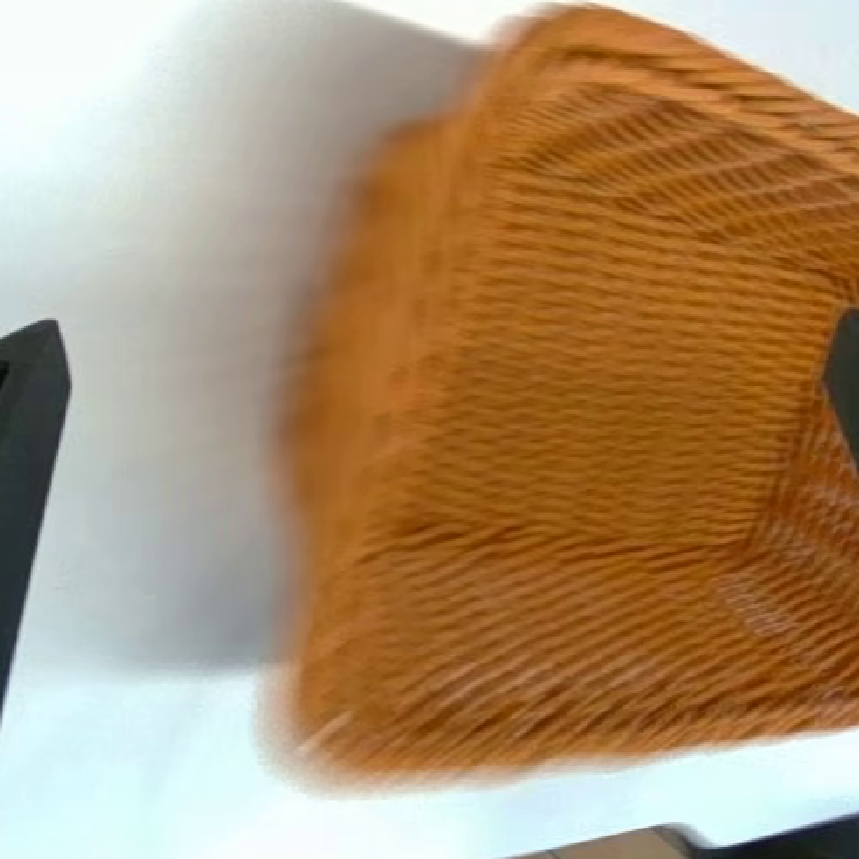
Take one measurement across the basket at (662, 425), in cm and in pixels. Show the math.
Real span ≈ 19.6 cm
Edges: (485, 774), (803, 91)
Apparent span = √((803 − 485)² + (774 − 91)²) = 753 px
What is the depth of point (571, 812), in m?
0.484
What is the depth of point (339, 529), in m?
0.254
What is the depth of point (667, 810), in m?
0.520
